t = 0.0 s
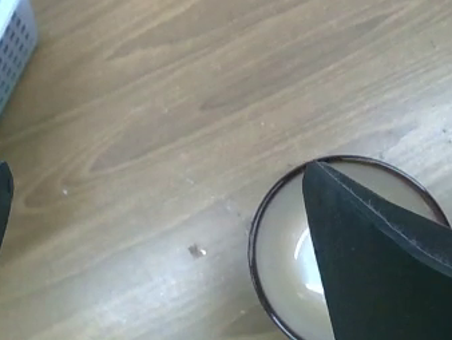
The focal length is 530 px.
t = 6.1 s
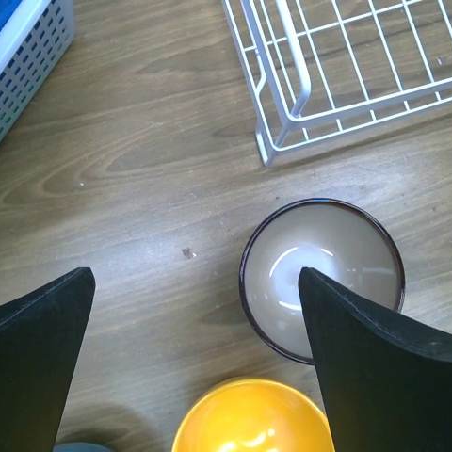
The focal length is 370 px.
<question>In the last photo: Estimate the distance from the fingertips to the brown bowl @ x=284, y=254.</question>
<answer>6.8 inches</answer>
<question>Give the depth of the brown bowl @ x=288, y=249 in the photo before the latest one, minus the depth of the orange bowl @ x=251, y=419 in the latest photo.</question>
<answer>2.8 inches</answer>
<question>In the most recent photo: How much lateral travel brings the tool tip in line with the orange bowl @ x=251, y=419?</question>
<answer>right 1.5 inches</answer>
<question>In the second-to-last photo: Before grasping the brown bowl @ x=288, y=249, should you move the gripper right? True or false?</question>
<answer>true</answer>
